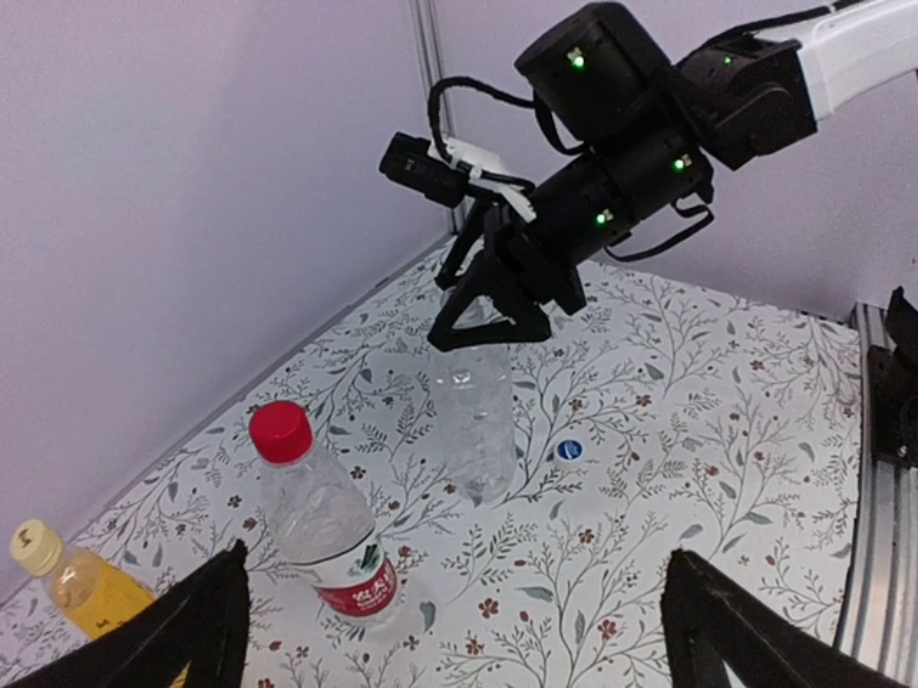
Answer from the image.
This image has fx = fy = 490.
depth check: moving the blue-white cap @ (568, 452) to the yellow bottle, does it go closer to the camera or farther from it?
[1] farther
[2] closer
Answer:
[2] closer
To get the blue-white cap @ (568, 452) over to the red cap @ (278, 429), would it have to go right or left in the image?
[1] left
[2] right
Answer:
[1] left
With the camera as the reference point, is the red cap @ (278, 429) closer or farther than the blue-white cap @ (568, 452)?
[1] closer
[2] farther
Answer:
[1] closer
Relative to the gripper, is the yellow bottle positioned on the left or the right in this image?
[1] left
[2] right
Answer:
[1] left
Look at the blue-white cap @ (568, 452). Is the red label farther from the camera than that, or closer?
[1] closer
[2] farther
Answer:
[1] closer
